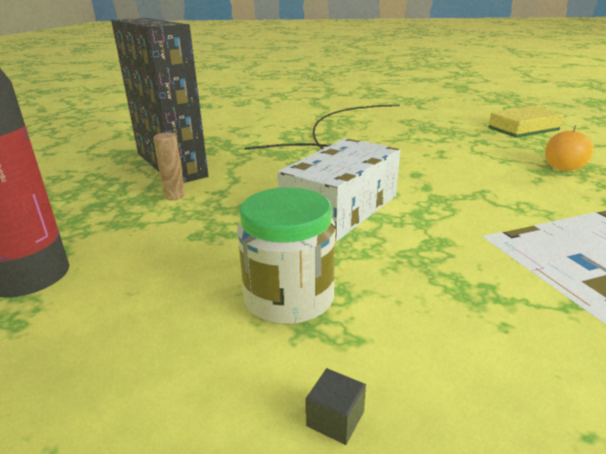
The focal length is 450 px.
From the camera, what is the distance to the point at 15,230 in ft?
1.309

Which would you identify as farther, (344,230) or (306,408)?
(344,230)

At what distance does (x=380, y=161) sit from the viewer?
53.9 cm

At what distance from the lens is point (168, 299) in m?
0.418

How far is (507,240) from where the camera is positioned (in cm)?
50.1

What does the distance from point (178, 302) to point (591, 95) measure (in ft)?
3.738

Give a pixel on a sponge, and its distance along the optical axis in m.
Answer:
(525, 121), 0.811 m

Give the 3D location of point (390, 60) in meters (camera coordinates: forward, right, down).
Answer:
(1.628, 0.318, -0.603)

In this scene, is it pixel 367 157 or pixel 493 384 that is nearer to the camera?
pixel 493 384

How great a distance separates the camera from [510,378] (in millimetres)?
330

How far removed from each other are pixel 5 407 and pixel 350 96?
99.2cm

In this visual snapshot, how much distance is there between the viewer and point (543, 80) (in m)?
1.271

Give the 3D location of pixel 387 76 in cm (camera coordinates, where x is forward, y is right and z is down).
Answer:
(135.7, 25.6, -45.4)

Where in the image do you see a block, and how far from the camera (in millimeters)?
(335, 405), 275 millimeters

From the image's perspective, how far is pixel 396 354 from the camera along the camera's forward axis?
0.352 metres

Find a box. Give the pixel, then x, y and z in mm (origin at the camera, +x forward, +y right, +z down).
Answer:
[162, 89], at (588, -184, -181)

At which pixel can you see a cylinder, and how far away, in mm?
[169,166], 583 mm

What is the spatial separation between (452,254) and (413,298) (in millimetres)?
94

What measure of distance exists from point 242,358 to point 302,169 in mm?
243

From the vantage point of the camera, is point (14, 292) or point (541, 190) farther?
point (541, 190)

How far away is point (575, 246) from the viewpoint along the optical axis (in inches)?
19.21
